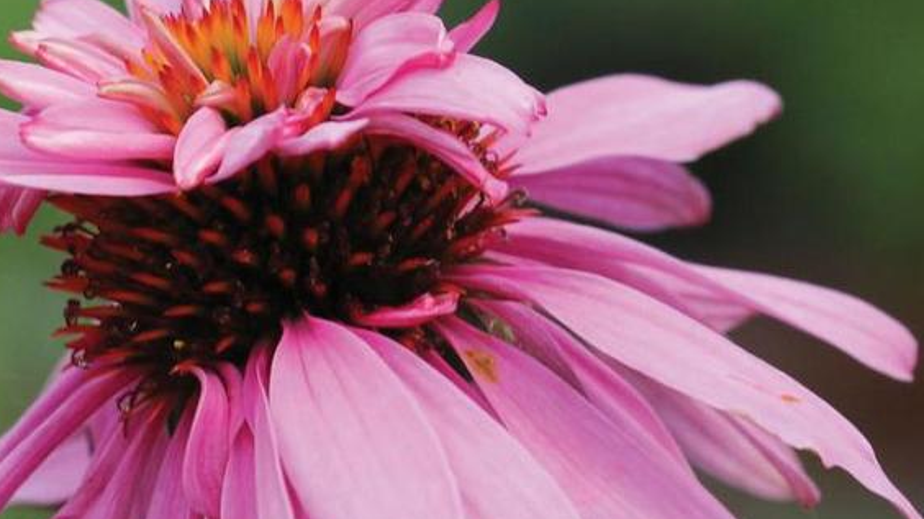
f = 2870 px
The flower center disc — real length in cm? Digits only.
3.5
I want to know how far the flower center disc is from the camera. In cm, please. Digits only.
22.4
